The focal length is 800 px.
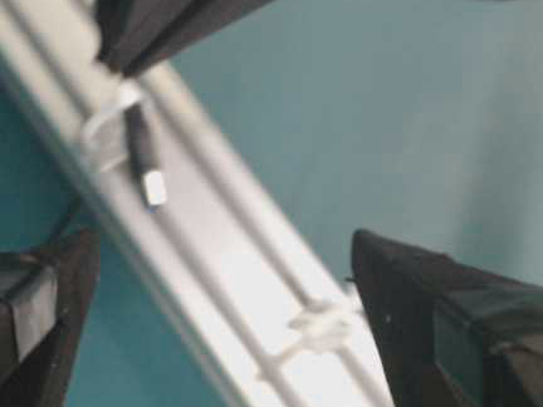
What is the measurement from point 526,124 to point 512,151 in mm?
21

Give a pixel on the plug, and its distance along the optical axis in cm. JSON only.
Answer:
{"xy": [147, 163], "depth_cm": 31.1}

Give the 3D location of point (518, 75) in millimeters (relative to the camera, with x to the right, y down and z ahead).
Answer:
(136, -70, 447)

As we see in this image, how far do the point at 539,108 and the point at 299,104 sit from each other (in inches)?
5.44

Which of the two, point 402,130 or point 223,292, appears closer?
point 223,292

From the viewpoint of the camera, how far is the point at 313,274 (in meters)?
0.327

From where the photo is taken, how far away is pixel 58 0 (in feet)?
1.183

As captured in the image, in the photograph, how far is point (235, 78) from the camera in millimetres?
395

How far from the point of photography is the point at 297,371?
31.0 centimetres

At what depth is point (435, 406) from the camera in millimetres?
134

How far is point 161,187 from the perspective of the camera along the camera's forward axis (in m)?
0.324

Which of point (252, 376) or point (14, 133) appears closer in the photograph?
point (252, 376)

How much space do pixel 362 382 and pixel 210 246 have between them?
0.264ft

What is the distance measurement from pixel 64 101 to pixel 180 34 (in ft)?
0.344

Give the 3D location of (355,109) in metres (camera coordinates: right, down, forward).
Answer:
(0.042, -0.047, 0.407)

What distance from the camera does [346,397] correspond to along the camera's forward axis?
1.016 feet

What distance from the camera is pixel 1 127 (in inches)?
13.94

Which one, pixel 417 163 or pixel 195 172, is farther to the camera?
pixel 417 163
